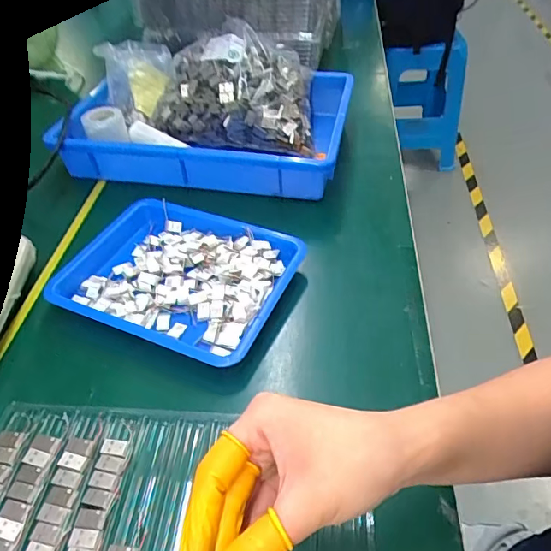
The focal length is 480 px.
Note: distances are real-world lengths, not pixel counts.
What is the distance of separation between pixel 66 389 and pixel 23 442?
0.183 ft

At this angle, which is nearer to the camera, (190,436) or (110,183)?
(190,436)

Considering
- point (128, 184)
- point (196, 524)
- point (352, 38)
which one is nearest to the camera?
point (196, 524)

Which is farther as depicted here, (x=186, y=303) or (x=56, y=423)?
(x=186, y=303)

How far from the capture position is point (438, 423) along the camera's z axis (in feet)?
0.83

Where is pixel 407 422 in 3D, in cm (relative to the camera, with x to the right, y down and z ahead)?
(6.9, 7.6, 25.1)

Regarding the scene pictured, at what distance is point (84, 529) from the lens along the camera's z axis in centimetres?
32.8

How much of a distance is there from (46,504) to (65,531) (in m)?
0.03

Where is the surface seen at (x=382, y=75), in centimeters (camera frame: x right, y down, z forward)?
(18.8, -35.0, 84.6)

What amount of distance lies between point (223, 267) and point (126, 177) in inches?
8.90

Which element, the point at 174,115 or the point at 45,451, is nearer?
the point at 45,451

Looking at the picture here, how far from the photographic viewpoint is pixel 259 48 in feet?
2.12

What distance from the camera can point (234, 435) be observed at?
0.24 m

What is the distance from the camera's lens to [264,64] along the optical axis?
2.094ft

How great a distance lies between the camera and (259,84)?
2.036 feet

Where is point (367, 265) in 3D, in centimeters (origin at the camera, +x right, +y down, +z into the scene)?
(9.8, -1.0, 51.4)

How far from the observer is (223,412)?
0.39m

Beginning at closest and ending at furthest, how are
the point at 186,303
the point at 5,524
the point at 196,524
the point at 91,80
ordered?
the point at 196,524 → the point at 5,524 → the point at 186,303 → the point at 91,80

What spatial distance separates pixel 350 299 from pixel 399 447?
0.806 feet

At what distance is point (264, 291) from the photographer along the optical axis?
1.514 feet

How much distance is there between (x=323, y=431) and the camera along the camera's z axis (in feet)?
0.78

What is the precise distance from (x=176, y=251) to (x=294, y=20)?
478 mm

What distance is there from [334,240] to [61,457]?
13.71 inches
